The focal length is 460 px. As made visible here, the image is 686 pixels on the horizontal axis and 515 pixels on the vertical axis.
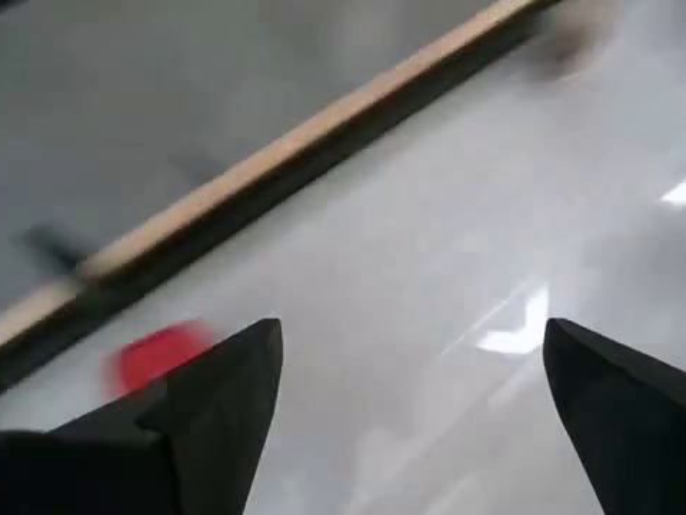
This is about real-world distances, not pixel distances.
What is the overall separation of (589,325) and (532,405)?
2.88 inches

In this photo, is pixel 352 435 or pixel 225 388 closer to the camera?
pixel 225 388

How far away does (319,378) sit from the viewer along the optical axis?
31.1cm

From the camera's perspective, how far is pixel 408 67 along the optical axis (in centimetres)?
36.5

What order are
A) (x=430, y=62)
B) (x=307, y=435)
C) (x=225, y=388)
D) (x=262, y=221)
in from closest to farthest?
1. (x=225, y=388)
2. (x=307, y=435)
3. (x=262, y=221)
4. (x=430, y=62)

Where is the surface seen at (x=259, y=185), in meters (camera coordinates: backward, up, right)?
(-0.333, 0.051, -0.058)

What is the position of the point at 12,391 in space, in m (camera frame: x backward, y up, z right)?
(-0.306, -0.085, -0.209)

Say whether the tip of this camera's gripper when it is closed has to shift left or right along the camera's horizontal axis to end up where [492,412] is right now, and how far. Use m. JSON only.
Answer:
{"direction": "right", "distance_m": 0.083}

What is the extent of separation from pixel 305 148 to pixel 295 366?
15.5 cm

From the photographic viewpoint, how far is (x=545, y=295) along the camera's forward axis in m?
0.33

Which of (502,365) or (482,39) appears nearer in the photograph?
(502,365)

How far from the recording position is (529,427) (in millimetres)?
303

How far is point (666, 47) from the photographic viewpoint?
0.39 metres

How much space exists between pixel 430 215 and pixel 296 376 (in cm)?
15.0

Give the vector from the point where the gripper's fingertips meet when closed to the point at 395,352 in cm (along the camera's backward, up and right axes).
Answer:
(-20.7, -4.5, 1.8)

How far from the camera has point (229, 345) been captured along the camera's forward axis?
0.09 metres

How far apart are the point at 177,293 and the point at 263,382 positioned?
25.1 cm

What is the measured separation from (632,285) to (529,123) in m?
0.15

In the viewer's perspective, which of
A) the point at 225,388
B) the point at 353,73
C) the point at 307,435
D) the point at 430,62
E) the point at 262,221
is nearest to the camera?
the point at 225,388

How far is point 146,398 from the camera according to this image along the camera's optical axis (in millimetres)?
68

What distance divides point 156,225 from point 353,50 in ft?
0.93

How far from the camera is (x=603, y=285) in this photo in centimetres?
33.0

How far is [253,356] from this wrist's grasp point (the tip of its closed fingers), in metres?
0.04

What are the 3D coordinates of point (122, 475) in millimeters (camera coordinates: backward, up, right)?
(-50, -23, -23)

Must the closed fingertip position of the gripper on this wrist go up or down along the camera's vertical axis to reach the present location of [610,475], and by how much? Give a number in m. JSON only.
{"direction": "down", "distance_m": 0.019}

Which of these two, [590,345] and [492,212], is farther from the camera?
[492,212]

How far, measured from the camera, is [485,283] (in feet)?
1.08
